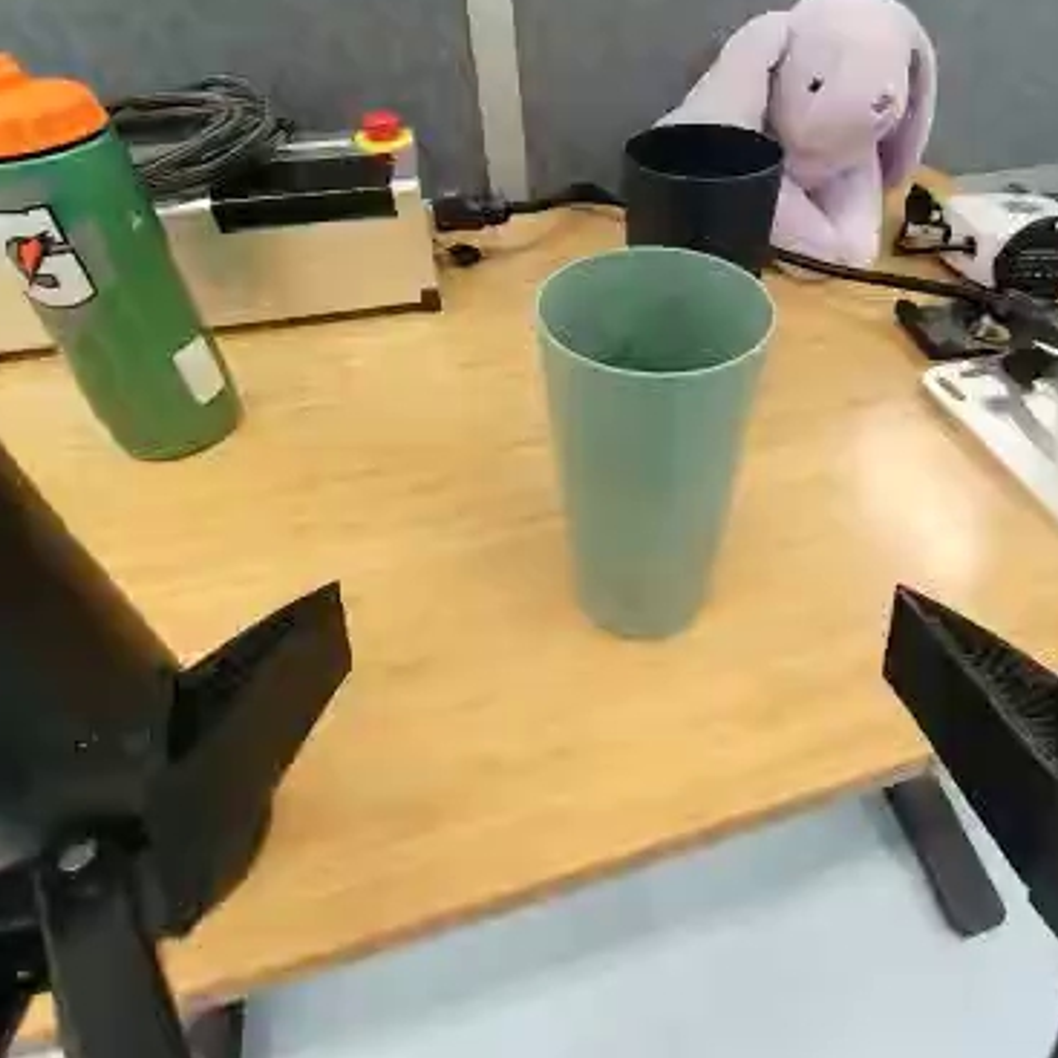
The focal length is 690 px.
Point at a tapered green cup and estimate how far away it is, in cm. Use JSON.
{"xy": [650, 503], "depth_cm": 25.7}
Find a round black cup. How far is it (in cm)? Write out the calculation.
Location: (701, 203)
Opposite edges: (623, 184), (774, 205)
Size in the image = √((774 − 623)² + (205 − 184)²) = 152 px
Actual size ≈ 7.9 cm
Distance from the camera = focal length × actual size ÷ size in the image = 690 × 7.9 ÷ 152 = 35.9 cm
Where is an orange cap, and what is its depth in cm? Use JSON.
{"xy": [18, 113], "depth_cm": 29.2}
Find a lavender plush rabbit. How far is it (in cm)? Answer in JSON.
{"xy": [851, 90], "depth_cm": 50.2}
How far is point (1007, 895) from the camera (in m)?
0.849
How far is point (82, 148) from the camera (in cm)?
31.0
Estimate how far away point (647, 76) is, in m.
0.673
